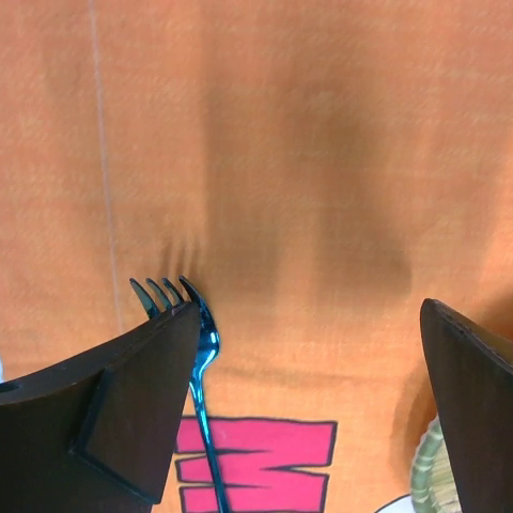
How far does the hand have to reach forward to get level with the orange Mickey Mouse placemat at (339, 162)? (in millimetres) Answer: Roughly 29 mm.
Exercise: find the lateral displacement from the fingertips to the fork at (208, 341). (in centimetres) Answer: 3.9 cm left.
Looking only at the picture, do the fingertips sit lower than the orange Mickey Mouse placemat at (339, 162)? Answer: Yes.
